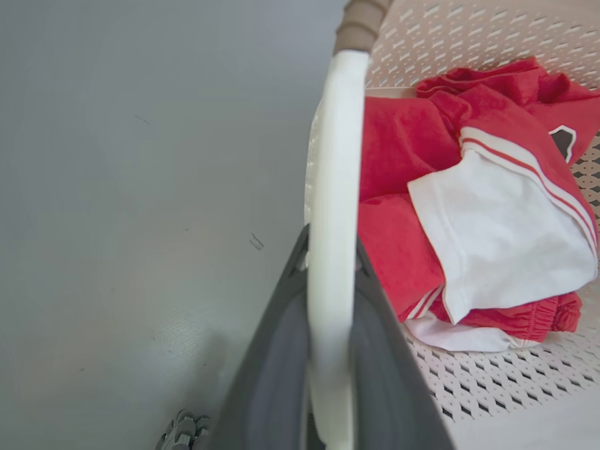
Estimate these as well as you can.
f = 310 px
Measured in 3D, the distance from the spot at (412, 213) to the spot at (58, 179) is 14.8 in.
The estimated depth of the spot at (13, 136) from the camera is 13.2 in.
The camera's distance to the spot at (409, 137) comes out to 7.0 in.
